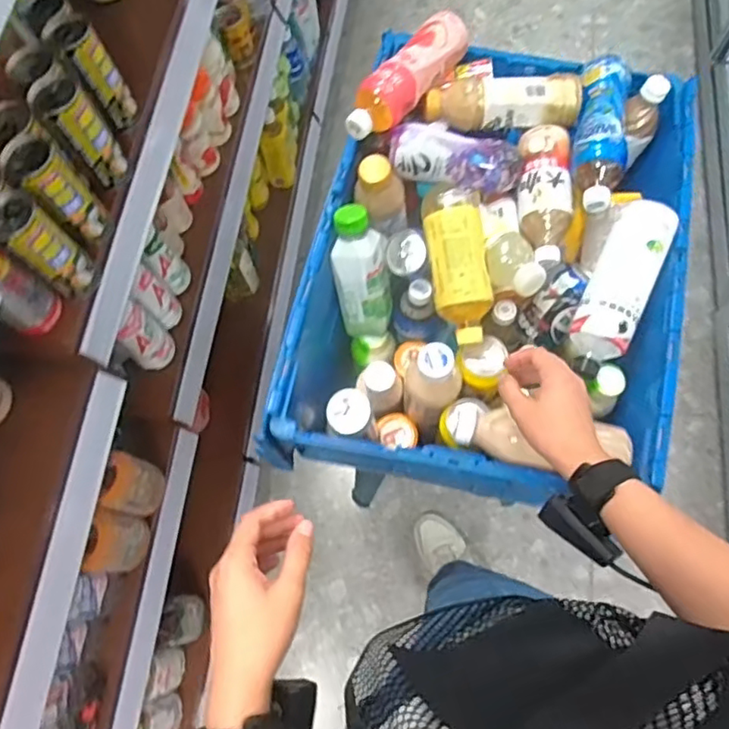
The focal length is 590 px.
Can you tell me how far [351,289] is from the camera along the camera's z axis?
0.728 meters

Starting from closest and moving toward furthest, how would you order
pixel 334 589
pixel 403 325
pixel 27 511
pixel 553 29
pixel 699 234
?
pixel 27 511
pixel 403 325
pixel 334 589
pixel 699 234
pixel 553 29

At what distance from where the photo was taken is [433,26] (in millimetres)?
747

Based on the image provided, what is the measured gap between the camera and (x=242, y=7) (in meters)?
1.101

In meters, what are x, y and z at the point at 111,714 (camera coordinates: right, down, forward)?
(-0.349, 0.483, 0.816)

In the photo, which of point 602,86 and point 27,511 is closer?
point 27,511

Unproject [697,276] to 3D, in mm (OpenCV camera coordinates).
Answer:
(802, -213, 1426)

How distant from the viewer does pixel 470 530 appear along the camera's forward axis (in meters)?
1.267

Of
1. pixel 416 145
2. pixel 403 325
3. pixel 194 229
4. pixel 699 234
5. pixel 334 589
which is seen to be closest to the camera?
pixel 416 145

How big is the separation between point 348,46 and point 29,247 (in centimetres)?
133.2

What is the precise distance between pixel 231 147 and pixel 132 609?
2.638 ft

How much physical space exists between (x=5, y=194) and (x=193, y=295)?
415mm

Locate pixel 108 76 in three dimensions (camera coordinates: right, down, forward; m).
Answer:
(-0.297, -0.334, 0.687)

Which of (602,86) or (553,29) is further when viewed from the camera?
(553,29)

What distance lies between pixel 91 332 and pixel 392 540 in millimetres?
826

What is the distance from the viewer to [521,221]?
0.756 meters

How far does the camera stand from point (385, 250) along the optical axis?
743mm

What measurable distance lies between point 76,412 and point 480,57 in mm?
685

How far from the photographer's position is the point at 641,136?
2.557ft

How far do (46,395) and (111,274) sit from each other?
0.519ft

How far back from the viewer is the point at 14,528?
2.108 ft

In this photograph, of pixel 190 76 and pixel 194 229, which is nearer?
pixel 190 76

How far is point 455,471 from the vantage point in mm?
605
